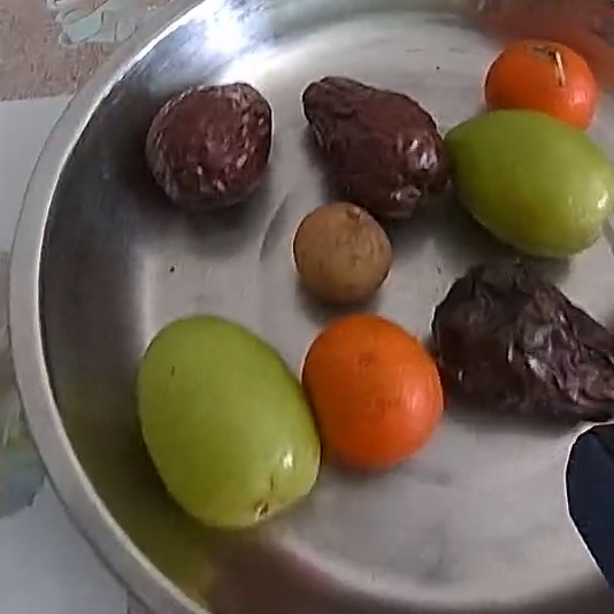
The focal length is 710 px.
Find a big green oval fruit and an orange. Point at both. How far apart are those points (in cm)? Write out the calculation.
Big green oval fruit: at (229, 429), depth: about 14.8 cm
Orange: at (369, 377), depth: about 15.3 cm
Offset across the image: about 3.2 cm
Depth offset = 15.3 - 14.8 = 0.5 cm
Straight-line distance = sqrt(offset across the image^2 + depth offset^2) = sqrt(3.2^2 + 0.5^2) = 3.2 cm
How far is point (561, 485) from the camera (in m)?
0.169
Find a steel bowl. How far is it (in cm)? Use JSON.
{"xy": [439, 590], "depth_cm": 15.7}
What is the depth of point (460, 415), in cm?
18.1
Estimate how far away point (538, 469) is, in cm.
17.3
